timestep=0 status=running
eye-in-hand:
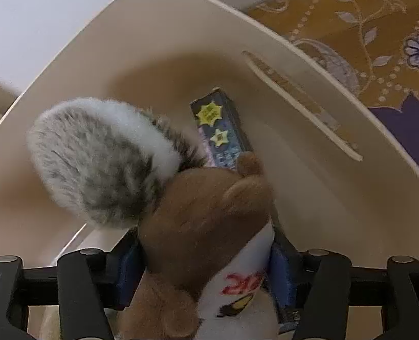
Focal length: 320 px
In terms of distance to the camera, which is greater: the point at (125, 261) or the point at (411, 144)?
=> the point at (411, 144)
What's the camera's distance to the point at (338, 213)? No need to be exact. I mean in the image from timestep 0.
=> 7 in
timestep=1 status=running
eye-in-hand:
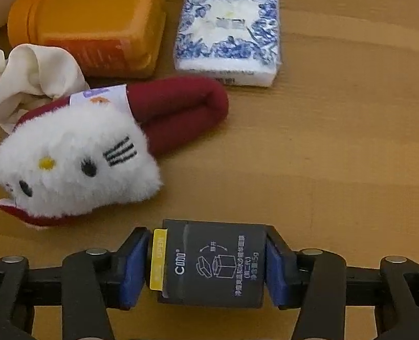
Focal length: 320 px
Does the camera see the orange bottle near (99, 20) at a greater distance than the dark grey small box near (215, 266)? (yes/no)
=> yes
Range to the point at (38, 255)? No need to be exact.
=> 6 in
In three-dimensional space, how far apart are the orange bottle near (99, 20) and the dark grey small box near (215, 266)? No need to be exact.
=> 5 in
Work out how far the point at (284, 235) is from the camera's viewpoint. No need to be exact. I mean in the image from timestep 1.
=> 6 in
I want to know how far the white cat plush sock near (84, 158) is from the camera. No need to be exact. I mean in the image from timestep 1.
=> 5 in
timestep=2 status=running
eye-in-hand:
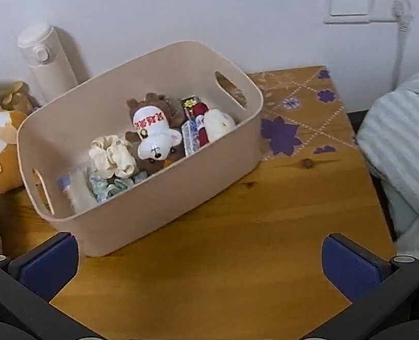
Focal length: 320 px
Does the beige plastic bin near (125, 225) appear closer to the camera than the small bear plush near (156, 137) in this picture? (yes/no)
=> yes
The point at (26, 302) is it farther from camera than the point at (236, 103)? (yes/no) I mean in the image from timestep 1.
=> no
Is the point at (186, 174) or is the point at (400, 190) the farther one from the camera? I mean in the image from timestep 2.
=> the point at (400, 190)
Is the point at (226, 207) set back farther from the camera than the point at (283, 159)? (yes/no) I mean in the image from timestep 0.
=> no
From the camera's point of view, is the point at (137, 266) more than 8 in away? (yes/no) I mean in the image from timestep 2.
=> yes
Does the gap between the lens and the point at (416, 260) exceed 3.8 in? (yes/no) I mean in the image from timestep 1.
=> yes
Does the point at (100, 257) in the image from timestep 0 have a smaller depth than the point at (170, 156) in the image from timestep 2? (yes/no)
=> yes
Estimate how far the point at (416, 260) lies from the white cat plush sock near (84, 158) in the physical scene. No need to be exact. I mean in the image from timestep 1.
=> 7 in
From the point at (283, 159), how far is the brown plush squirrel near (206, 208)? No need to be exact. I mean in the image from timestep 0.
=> 4 in
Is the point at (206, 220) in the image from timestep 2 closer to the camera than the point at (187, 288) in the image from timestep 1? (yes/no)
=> no
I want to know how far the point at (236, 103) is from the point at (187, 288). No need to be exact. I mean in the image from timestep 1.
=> 4 in
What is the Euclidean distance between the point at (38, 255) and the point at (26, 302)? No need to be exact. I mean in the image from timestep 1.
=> 3 in
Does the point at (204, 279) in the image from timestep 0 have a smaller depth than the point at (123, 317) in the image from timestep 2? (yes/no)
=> yes
